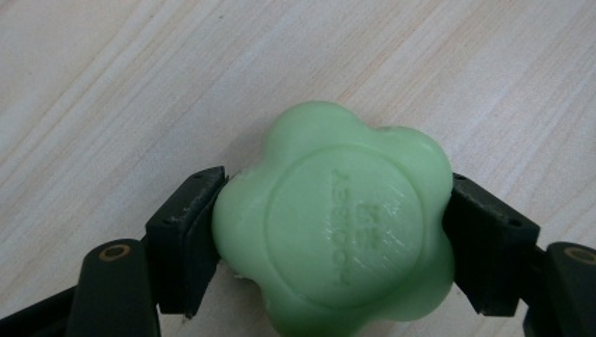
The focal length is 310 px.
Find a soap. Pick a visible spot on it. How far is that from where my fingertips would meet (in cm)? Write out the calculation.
Where the fingertips would meet: pixel (324, 188), depth ≈ 11.4 cm
Soap: pixel (328, 230), depth ≈ 6.8 cm
Ahead = object depth - fingertip depth = 6.8 - 11.4 = -4.6 cm
Right of the fingertips ≈ -0.3 cm
Down from the fingertips ≈ 0.6 cm
Straight-line distance = √(ahead² + right² + down²) = √((-4.6)² + (-0.3)² + 0.6²) = 4.6 cm
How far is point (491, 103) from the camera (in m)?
0.11
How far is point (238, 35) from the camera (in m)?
0.11
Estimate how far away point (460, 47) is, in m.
0.11
